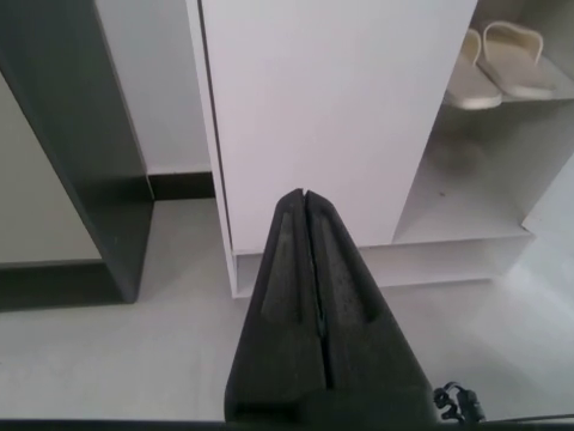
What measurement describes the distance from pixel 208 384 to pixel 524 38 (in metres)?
0.608

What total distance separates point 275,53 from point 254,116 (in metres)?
0.066

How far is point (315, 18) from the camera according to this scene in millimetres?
319

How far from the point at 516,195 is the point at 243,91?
1.465ft

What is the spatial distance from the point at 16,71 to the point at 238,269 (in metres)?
0.391

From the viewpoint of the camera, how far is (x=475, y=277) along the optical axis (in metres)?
0.636

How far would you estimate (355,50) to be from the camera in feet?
1.125

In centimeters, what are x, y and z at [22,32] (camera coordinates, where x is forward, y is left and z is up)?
(34.2, 23.8, 16.4)

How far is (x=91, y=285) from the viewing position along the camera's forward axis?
56.5cm

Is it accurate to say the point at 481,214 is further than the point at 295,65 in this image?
Yes

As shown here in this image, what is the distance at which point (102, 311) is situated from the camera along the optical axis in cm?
59.0

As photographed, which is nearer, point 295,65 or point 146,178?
point 295,65

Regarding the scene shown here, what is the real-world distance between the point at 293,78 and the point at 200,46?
0.281 ft

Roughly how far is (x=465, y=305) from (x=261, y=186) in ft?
1.327

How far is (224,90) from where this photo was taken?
35.8 centimetres

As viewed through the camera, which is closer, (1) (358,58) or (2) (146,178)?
(1) (358,58)

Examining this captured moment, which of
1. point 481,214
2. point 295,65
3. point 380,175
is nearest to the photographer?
point 295,65

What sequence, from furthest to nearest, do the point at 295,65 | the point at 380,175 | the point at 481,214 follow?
the point at 481,214, the point at 380,175, the point at 295,65

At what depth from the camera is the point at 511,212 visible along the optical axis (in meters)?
0.585

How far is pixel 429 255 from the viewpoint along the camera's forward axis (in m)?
0.654

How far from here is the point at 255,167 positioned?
425 millimetres

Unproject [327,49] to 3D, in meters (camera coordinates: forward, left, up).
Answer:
(0.339, -0.034, 0.143)

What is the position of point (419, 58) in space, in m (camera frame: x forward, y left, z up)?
(0.355, -0.118, 0.141)
